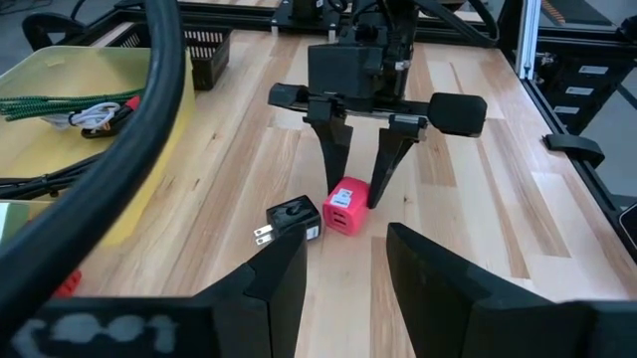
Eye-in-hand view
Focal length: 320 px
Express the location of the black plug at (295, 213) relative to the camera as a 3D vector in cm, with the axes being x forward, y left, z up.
(27.1, 2.1, -2.6)

